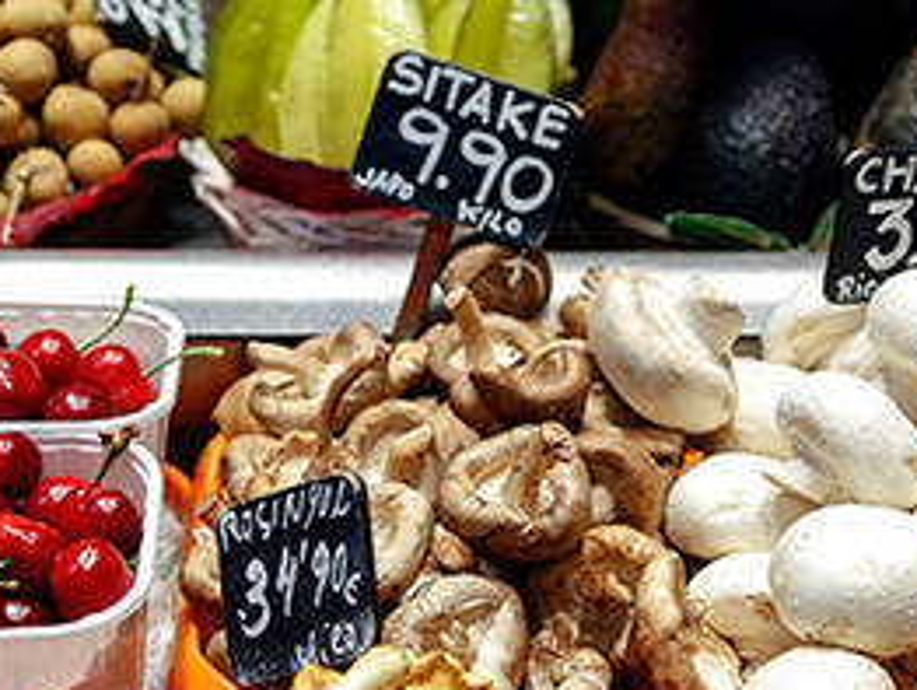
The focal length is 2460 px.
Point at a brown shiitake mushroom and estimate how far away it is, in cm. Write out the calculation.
Pixel: (519, 495)
Endpoints: (439, 509), (589, 481)
Size in the image = √((589 - 439)² + (509 - 481)²) = 153 px
Physical size ≈ 5.6 cm
Depth = focal length × physical size / size in the image = 2460 × 5.6 / 153 = 90.0 cm
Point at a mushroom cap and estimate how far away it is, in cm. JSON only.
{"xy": [862, 579], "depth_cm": 83.6}
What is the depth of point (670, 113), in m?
1.212
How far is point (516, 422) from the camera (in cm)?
93.8
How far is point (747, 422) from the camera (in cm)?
95.9
